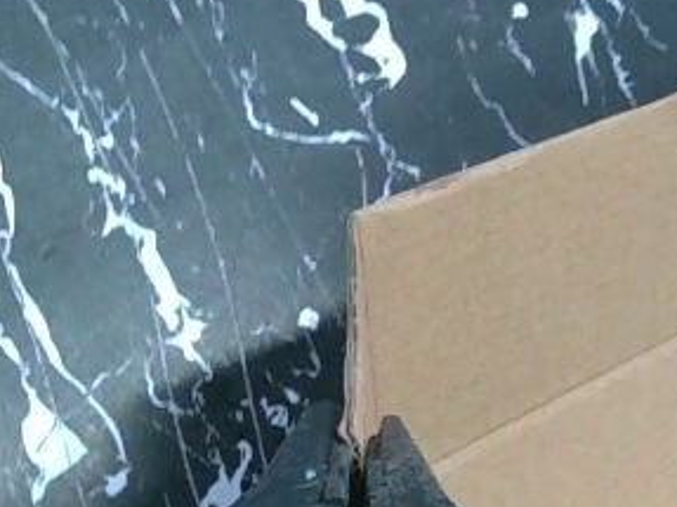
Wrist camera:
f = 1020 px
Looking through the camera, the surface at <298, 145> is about 0.312 m away.
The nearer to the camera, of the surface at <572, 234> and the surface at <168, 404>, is the surface at <572, 234>.
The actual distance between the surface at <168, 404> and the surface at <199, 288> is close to 0.034 m.
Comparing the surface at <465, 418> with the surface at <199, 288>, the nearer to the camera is the surface at <465, 418>.
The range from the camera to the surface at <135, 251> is 0.287 m.
